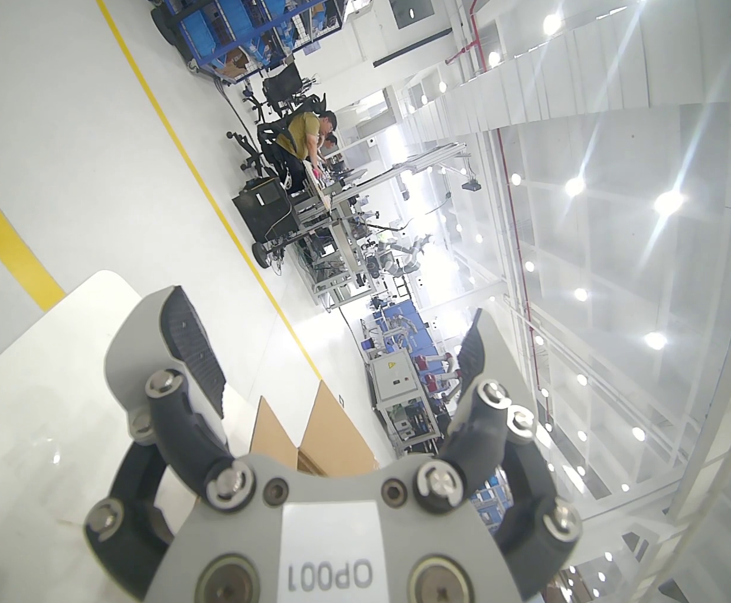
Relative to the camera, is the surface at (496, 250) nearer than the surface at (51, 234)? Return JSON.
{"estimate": false}
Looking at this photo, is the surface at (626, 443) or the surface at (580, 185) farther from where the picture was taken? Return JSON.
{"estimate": "surface at (626, 443)"}
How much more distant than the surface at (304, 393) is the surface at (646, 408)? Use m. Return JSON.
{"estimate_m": 1.79}
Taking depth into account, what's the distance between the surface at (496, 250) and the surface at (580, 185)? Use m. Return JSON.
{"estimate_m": 2.26}
